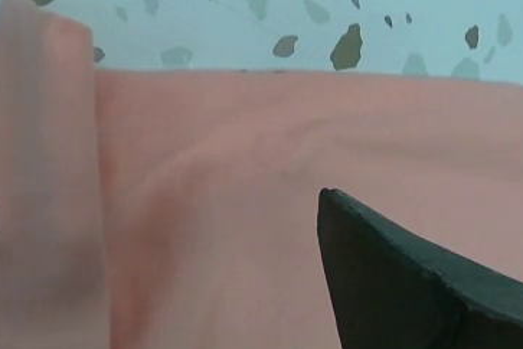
measured fingertip distance to the cloth located at (153,313): 3.8 in.
